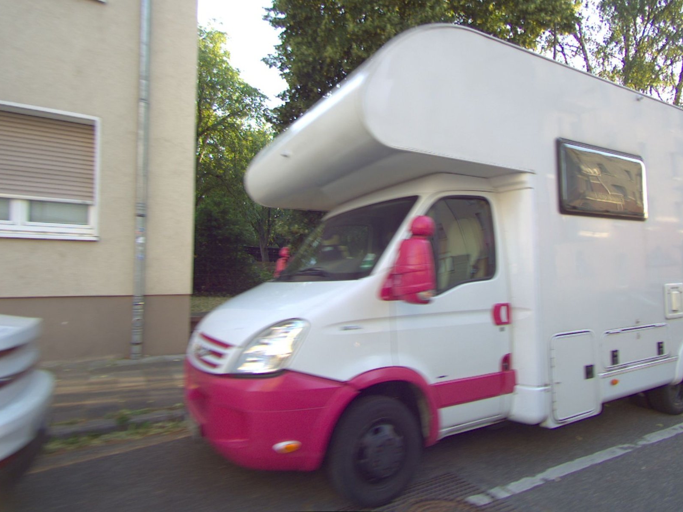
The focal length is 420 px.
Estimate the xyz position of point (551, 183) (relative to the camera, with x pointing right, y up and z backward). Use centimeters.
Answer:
(176, 59, -353)

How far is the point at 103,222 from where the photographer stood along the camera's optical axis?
18.6 ft

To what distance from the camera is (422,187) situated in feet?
10.0

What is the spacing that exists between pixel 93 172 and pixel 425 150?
4815 mm

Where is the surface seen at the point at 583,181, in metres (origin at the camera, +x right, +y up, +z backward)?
(2.17, 0.64, -3.78)

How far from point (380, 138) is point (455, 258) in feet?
4.64

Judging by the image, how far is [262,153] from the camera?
345 centimetres

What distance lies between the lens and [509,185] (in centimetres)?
318

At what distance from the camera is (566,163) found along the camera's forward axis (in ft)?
12.0

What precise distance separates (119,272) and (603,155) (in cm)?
589

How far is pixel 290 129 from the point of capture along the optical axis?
9.71 feet

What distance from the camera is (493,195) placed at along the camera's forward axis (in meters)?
3.30

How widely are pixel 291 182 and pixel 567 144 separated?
7.80ft

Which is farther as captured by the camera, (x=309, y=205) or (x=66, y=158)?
(x=66, y=158)

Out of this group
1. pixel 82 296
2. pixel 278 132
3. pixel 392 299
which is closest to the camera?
pixel 392 299

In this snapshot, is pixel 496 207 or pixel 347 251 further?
pixel 496 207

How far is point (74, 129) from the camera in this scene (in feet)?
18.9

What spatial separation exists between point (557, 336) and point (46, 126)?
6.49 m

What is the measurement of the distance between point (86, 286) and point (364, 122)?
15.8ft

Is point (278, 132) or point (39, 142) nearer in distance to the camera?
point (278, 132)

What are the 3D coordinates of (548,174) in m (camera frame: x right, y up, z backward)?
(1.63, 0.62, -3.33)

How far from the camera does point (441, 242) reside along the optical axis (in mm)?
3663

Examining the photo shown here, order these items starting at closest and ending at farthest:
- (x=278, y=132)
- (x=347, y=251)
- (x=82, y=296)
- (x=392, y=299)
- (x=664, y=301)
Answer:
(x=392, y=299), (x=347, y=251), (x=278, y=132), (x=664, y=301), (x=82, y=296)
